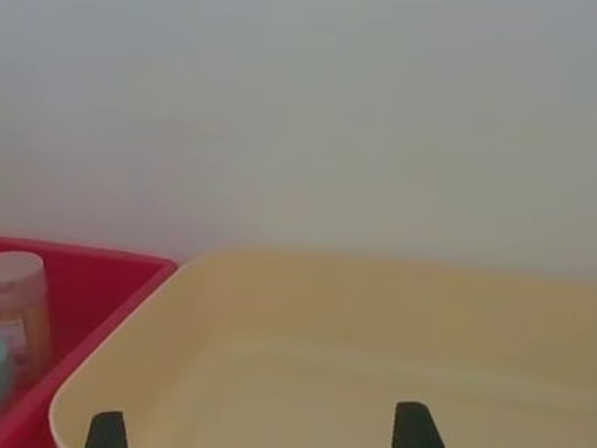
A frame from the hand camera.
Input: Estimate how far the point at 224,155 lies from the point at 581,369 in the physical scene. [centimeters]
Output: approx 28.3 centimeters
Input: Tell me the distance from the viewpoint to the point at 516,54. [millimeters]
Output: Estimated at 398 millimeters.
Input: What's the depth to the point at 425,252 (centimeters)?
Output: Approximately 45.2 centimeters.
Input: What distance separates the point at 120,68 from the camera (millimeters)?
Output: 449 millimeters from the camera.
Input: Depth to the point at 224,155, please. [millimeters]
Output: The camera is 458 millimeters from the point at 224,155.
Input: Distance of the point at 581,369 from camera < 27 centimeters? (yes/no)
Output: No
